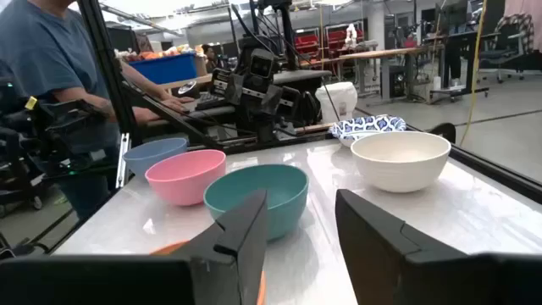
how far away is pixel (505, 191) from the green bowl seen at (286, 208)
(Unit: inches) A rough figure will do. 14
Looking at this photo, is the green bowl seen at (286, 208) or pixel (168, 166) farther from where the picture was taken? pixel (168, 166)
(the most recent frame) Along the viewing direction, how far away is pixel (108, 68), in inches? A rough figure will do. 27
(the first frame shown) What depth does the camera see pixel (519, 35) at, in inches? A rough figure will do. 137
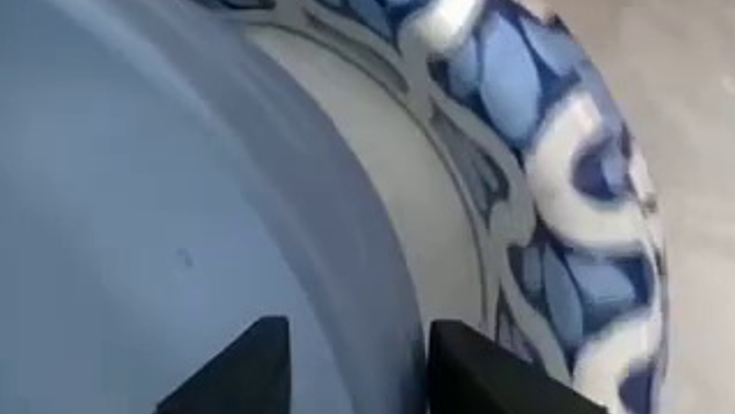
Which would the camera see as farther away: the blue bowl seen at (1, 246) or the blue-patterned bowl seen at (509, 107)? blue bowl
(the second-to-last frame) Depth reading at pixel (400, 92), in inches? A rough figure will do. 163
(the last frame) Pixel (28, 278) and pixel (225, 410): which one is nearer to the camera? pixel (225, 410)
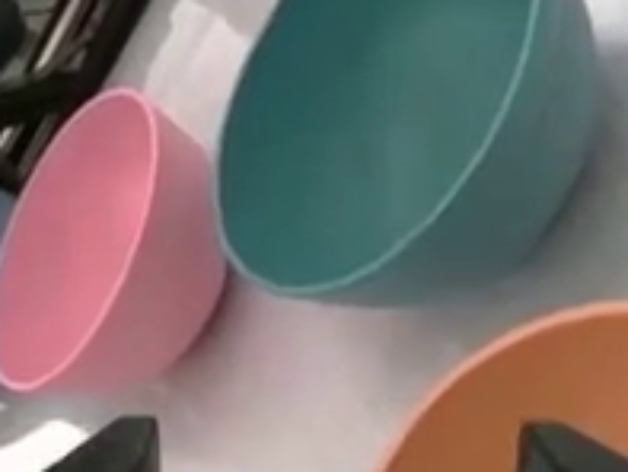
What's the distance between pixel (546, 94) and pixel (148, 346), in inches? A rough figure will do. 9
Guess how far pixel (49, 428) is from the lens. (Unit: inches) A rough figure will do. 24
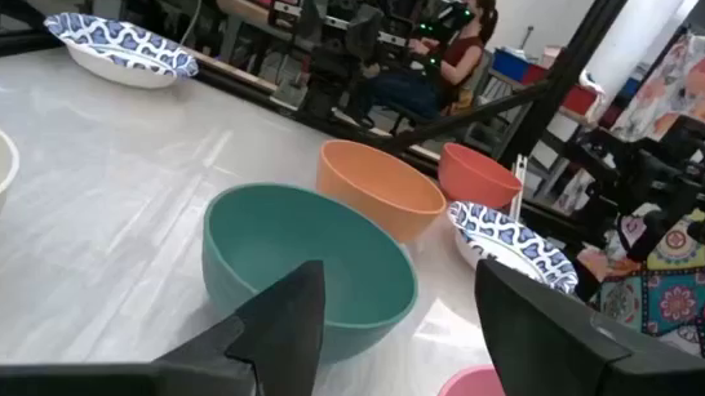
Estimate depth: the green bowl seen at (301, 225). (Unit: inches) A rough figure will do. 15
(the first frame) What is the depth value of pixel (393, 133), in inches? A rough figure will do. 21
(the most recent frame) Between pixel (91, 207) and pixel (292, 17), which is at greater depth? pixel (292, 17)
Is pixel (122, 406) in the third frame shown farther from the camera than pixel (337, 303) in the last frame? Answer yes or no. yes
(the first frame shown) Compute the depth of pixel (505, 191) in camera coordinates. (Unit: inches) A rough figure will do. 17
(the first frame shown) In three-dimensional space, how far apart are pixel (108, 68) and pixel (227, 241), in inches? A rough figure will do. 30
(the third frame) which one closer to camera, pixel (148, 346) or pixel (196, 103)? pixel (148, 346)
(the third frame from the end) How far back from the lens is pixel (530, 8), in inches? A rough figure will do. 5
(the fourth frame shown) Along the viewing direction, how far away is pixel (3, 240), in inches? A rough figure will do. 10
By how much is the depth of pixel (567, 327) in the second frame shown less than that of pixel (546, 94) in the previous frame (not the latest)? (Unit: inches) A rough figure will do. 7
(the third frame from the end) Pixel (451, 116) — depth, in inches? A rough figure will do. 5
